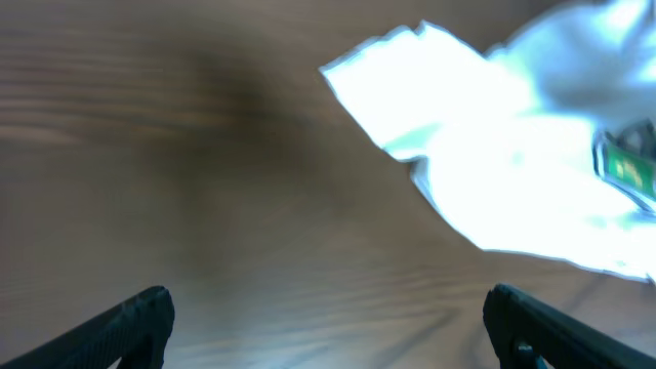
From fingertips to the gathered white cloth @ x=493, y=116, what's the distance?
approximately 33 cm
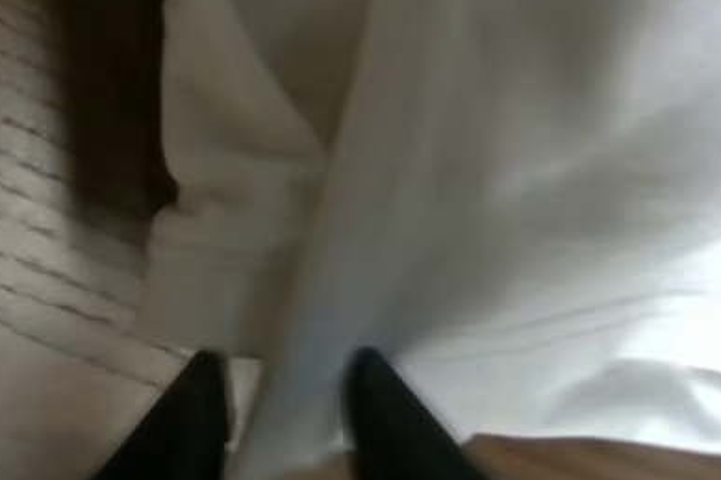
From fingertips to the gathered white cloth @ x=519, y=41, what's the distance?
approximately 8 cm
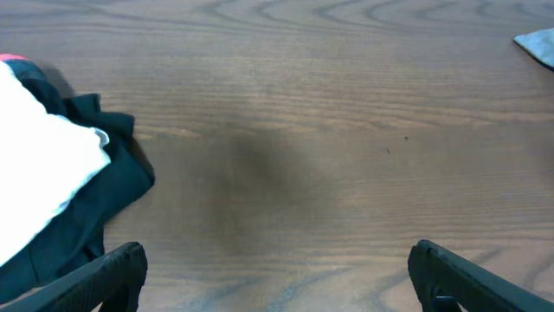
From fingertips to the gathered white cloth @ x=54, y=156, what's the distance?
approximately 26 cm
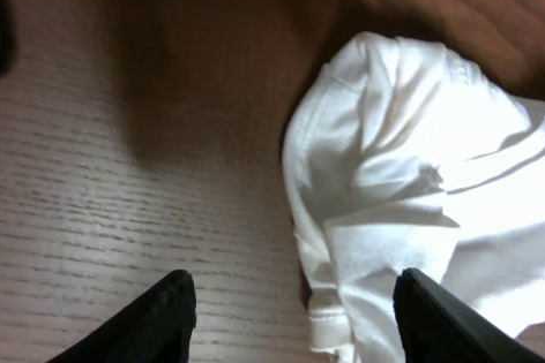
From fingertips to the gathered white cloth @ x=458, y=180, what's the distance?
approximately 10 cm
